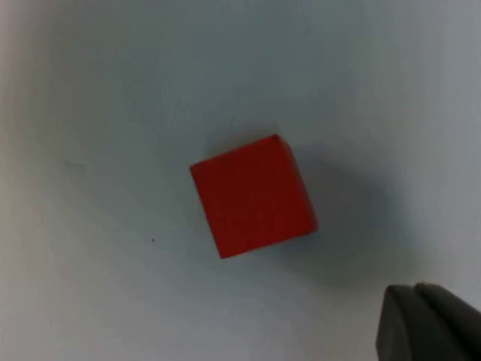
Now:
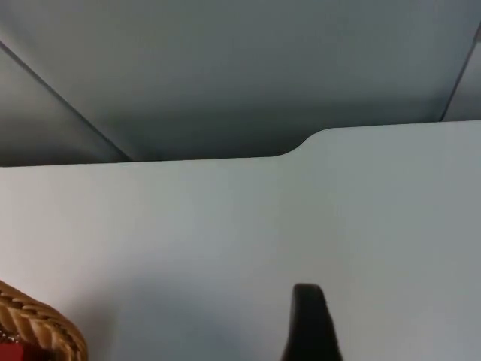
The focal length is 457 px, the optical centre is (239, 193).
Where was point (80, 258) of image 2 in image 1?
out of view
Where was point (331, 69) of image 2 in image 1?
out of view
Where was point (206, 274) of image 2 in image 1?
out of view
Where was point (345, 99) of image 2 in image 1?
out of view
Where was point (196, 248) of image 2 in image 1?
out of view
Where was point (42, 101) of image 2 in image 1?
out of view
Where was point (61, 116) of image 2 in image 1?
out of view
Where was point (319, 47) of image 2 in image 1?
out of view
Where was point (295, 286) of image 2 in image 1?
on the gripper
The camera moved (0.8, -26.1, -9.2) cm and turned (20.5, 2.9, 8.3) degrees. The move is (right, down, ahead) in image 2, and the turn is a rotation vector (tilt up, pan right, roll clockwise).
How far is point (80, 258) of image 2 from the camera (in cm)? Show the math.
Match in image 1: out of view, so can't triangulate
Depth ≈ 50.2 cm
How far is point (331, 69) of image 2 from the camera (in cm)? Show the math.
Match in image 1: out of view, so can't triangulate
Depth ≈ 43.4 cm
